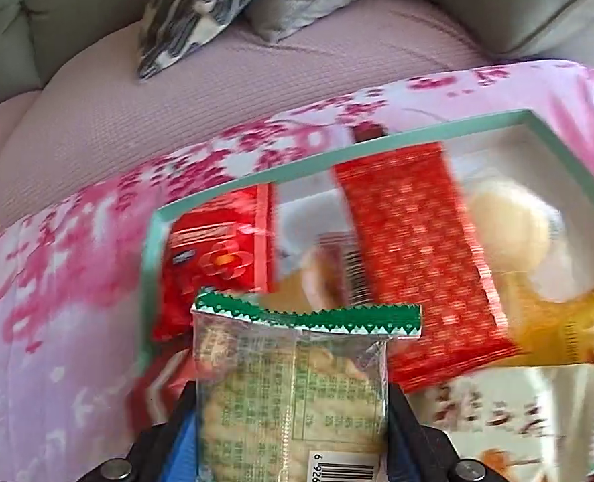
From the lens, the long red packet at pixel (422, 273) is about 175 mm away.
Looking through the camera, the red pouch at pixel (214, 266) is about 180 mm away.
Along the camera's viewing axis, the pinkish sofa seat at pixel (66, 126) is 472 mm out.
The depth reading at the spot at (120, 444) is 206 mm.
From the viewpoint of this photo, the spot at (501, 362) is 154 mm away.
